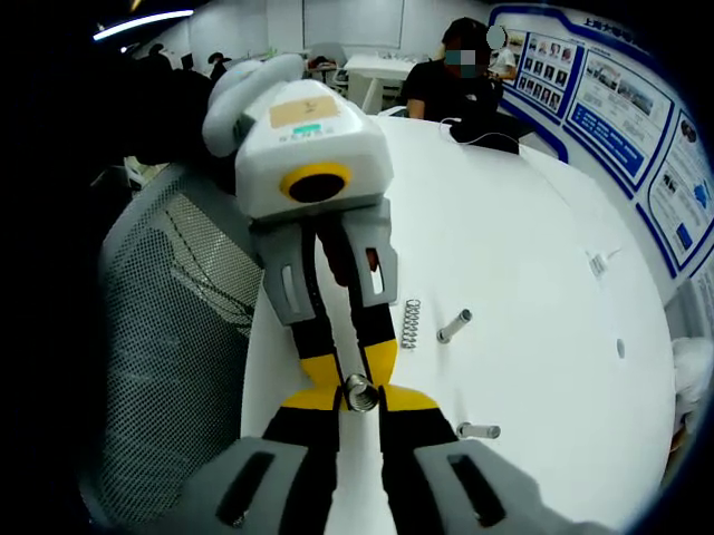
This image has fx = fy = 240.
Measured from the camera, the farther of point (483, 224) and point (403, 173) is point (403, 173).
The distance between the lens and point (247, 226) is 26.2 cm.
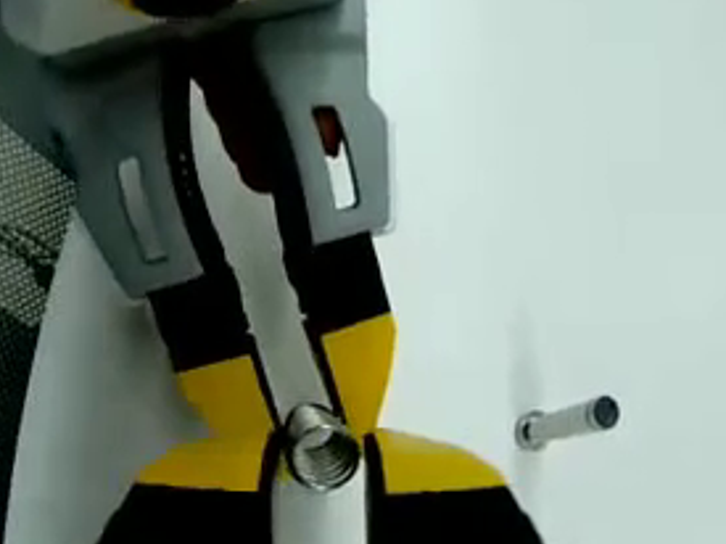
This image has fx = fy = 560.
Measured from the camera, the farther of point (114, 328) and point (436, 77) is point (436, 77).
The distance between the lens and point (579, 204) is 25.8 cm.
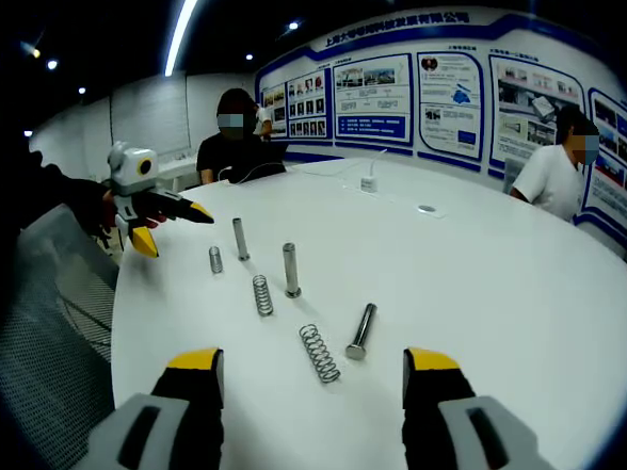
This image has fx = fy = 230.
Measured from the camera, the farther of point (473, 154) and point (389, 412) is point (473, 154).
The distance between the lens and point (333, 361) is 15.5 cm.
